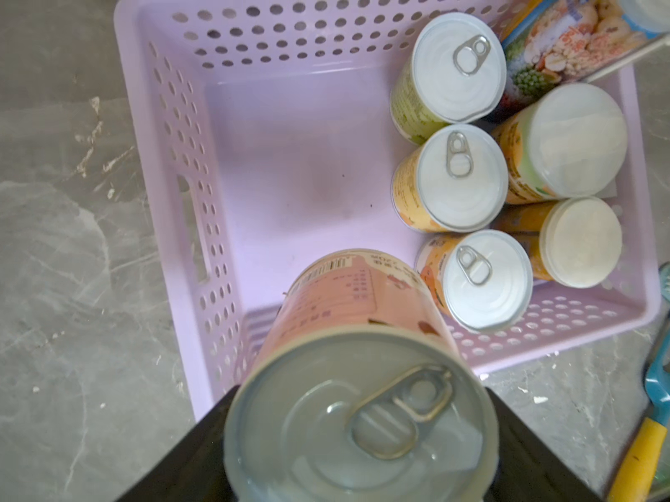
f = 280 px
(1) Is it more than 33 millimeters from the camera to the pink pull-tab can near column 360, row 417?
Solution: yes
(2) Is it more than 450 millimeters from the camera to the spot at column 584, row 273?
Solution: no
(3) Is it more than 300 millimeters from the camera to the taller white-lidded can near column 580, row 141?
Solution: no
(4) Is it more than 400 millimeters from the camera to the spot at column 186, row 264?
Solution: no
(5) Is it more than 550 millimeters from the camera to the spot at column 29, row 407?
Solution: no
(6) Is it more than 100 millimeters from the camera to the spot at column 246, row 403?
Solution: no
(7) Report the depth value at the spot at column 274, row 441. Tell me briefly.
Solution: The estimated depth of the spot at column 274, row 441 from the camera is 79 millimeters.
